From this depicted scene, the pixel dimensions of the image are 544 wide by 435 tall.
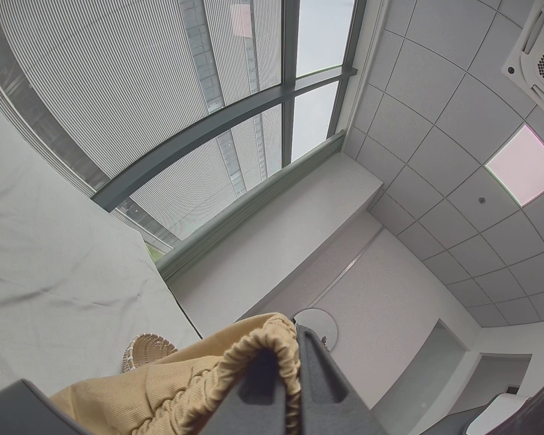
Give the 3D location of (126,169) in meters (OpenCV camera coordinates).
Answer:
(-0.959, -0.322, 1.106)

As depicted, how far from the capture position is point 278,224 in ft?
7.233

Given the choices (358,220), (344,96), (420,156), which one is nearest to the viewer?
(420,156)

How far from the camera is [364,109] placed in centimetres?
193.0

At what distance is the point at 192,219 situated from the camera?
1.752 meters

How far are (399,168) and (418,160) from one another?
29.0 centimetres

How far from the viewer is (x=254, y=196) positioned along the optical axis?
198.5 centimetres

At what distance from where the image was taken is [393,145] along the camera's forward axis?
75.41 inches

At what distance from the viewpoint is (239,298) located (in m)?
1.858

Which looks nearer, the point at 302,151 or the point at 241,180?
the point at 241,180

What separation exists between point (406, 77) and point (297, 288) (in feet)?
9.011

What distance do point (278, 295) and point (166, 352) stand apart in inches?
84.01

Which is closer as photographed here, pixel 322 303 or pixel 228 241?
pixel 228 241

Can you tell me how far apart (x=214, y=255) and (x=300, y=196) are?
3.965ft

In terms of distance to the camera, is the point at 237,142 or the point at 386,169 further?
the point at 386,169

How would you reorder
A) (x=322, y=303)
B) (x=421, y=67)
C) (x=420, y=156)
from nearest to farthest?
(x=421, y=67) < (x=420, y=156) < (x=322, y=303)

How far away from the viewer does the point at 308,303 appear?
8.121 ft

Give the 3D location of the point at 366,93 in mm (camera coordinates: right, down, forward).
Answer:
(998, -1374, 1772)

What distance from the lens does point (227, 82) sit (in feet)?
3.880

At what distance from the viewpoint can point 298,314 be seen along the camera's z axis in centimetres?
239.6

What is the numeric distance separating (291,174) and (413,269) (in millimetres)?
2417

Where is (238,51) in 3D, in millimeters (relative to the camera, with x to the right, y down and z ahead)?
(-240, -1090, 1051)

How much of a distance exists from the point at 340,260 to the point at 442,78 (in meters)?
2.484
